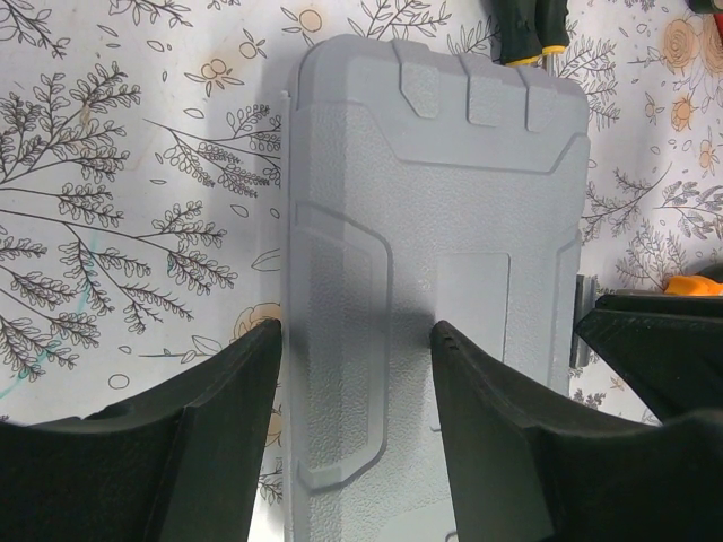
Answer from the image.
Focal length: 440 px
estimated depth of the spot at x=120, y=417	7 cm
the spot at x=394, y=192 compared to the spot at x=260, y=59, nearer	the spot at x=394, y=192
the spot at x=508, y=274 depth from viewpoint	16 cm
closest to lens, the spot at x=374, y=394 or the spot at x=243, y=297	the spot at x=374, y=394
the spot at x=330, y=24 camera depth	17 cm
